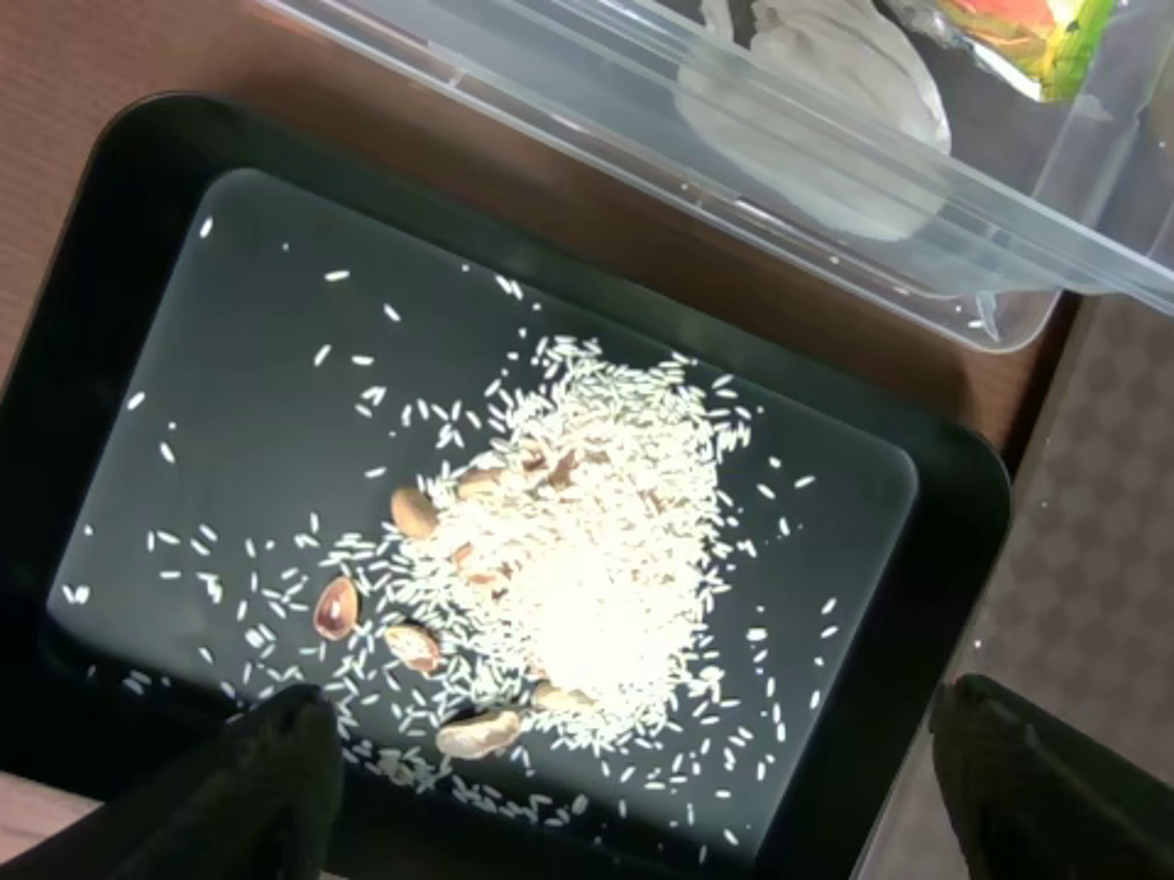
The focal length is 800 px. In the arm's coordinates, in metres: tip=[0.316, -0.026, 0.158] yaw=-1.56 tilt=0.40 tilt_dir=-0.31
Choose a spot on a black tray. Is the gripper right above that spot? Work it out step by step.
Black tray: at (6, 700)
Going straight down, the gripper lands at: (556, 508)
Offset right in the image ≈ -0.162 m
Offset up in the image ≈ -0.054 m
Image right, in the arm's axes = (cos(yaw), sin(yaw)) = (cos(-1.56), sin(-1.56)) = (0.011, -1.000)
Image up, in the arm's axes = (-sin(yaw), cos(yaw)) = (1.000, 0.011)
Move = offset right × image right + offset up × image up = -0.162 × (0.011, -1.000) + (-0.054) × (1.000, 0.011) = (-0.056, 0.161) m
Target = tip + move = (0.316, -0.026) + (-0.056, 0.161) = (0.260, 0.135) m
Length of the move = √((-0.056)² + 0.161²) = 0.170 m
Lined up (within 0.02 m)? 0.170 ≥ 0.02, so no
